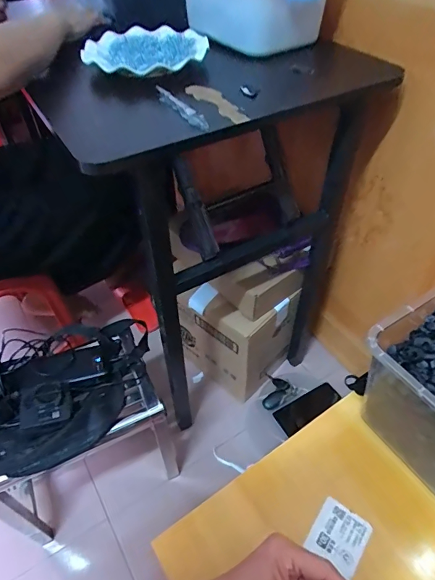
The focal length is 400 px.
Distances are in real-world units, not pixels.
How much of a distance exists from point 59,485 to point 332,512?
0.791 m

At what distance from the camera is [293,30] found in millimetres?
641

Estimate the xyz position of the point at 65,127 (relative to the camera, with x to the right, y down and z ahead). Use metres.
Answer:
(-0.275, -0.296, 0.728)

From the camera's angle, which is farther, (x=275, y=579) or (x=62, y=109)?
(x=62, y=109)

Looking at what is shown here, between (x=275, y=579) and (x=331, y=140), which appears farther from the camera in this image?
(x=331, y=140)

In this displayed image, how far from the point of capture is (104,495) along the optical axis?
2.965 feet

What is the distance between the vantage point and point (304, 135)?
2.034 feet

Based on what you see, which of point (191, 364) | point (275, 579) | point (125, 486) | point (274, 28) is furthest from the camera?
point (191, 364)

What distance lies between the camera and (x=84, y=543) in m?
0.843

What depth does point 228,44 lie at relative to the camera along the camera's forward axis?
25.35 inches

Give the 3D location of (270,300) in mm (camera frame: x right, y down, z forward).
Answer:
(113, 23, 850)

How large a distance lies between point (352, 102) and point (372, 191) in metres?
0.225

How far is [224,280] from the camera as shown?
864mm

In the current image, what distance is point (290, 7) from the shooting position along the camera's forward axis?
23.56 inches

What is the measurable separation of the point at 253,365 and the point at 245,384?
5.3 cm

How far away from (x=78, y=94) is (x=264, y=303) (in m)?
0.513

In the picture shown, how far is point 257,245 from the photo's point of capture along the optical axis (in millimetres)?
685

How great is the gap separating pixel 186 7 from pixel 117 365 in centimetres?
65.2

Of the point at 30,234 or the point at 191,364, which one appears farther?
the point at 191,364

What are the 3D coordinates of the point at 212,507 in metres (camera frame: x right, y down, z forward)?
(-0.005, 0.229, 0.422)

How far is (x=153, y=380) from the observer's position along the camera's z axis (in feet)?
3.715

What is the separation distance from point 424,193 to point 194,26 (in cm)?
48.5

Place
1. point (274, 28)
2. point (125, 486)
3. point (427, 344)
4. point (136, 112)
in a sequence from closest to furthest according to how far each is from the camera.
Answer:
1. point (427, 344)
2. point (274, 28)
3. point (136, 112)
4. point (125, 486)
